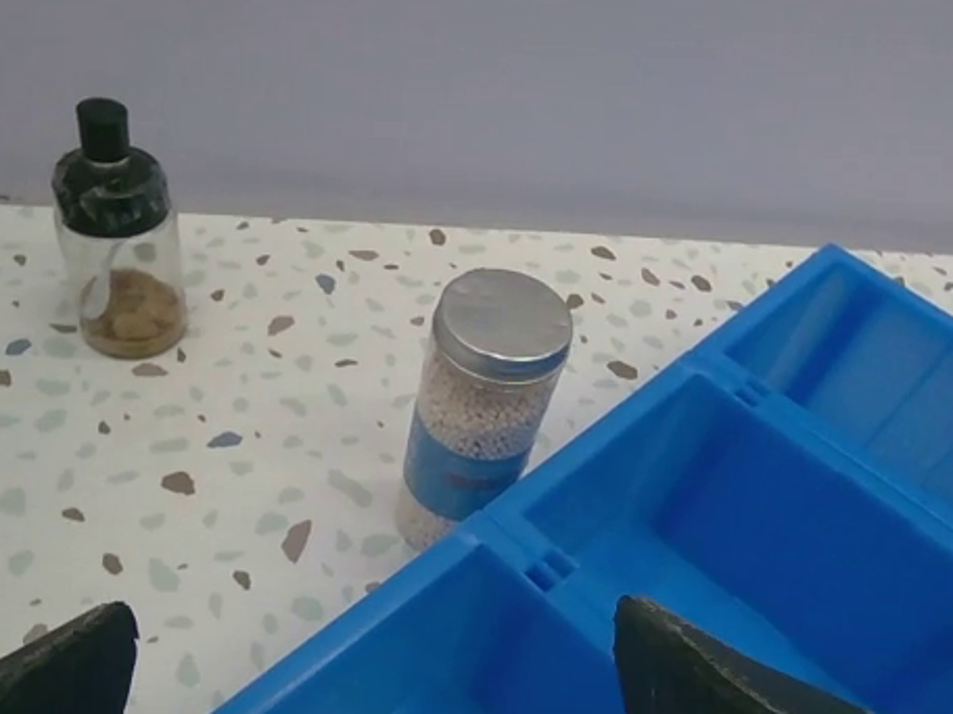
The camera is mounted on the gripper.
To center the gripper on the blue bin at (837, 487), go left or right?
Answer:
right
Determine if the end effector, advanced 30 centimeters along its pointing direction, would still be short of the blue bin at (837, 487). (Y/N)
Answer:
N.
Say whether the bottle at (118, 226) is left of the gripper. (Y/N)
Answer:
Y.
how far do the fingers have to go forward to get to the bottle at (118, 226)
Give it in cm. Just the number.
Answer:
30.4
